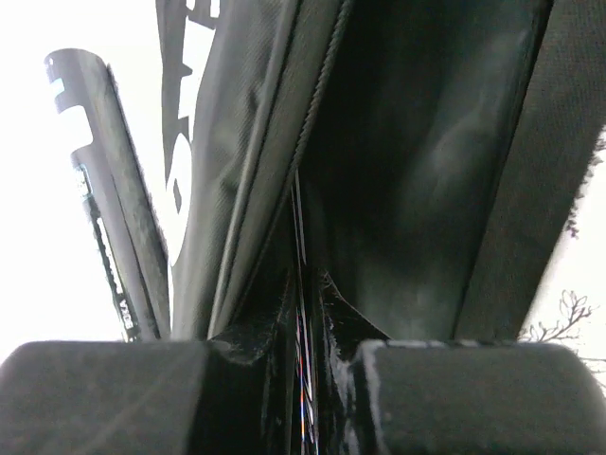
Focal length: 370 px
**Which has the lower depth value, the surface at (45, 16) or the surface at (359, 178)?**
The surface at (359, 178).

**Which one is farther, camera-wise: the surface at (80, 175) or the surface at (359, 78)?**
The surface at (80, 175).

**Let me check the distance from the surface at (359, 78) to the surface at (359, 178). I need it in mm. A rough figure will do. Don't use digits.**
Thirty-eight millimetres.

